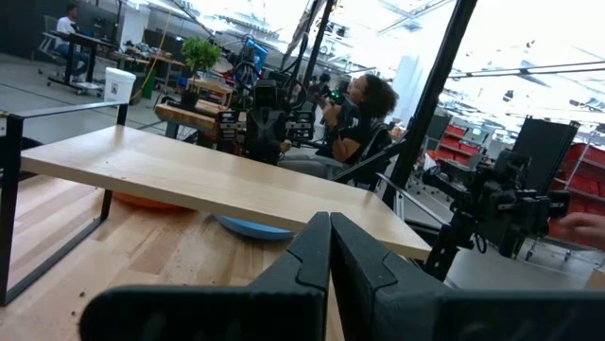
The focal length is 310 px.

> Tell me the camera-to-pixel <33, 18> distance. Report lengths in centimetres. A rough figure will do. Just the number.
441
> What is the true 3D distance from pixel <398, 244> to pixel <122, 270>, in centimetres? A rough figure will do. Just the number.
33
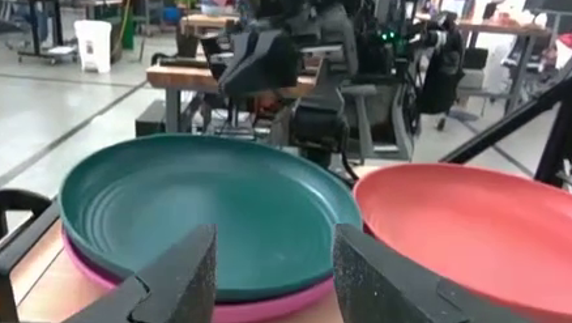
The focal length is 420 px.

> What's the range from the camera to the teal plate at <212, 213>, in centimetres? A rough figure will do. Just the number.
30
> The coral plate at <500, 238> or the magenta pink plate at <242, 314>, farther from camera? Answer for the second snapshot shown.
coral plate
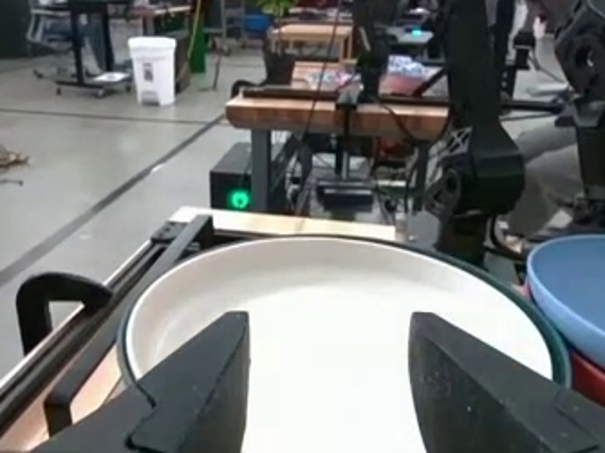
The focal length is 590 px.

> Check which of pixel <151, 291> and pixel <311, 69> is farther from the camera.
pixel <311, 69>
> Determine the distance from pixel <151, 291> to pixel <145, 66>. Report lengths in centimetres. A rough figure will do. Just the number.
501
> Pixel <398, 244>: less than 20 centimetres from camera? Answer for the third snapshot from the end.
No
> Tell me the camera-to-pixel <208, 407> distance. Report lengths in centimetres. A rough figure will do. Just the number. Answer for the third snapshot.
7
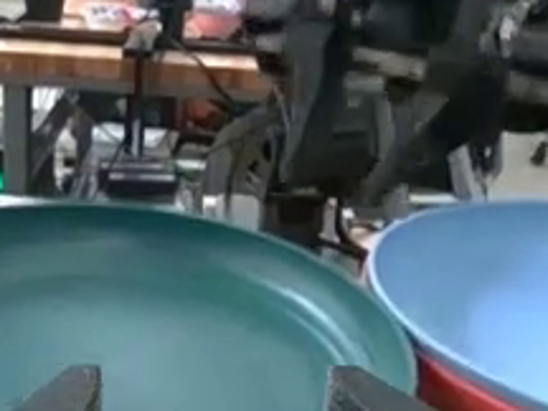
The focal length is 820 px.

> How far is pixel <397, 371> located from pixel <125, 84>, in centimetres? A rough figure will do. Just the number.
146
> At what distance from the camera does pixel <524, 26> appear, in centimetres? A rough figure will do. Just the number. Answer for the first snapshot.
308
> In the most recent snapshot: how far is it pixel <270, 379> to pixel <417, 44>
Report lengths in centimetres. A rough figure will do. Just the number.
22
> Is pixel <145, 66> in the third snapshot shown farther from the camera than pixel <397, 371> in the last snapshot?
Yes
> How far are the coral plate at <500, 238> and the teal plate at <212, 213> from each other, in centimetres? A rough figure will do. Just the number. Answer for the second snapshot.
21
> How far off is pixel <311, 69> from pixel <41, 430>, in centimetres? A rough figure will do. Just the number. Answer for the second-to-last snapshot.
170
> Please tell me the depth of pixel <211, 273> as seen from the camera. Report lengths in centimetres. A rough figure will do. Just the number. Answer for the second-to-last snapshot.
32
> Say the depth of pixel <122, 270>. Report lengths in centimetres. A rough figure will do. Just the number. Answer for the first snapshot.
37
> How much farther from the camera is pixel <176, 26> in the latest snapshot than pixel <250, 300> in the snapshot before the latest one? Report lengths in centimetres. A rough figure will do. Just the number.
138
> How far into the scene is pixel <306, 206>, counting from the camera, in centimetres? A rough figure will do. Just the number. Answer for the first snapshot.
34
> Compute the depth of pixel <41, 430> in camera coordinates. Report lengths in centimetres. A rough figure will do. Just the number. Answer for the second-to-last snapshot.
45
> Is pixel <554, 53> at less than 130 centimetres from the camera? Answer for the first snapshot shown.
No
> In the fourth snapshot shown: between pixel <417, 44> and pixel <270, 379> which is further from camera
pixel <417, 44>
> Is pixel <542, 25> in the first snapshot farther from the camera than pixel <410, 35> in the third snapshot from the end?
Yes
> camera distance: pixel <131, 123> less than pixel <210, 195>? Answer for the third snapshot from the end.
No
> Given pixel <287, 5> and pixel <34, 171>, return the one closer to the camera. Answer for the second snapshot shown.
pixel <287, 5>
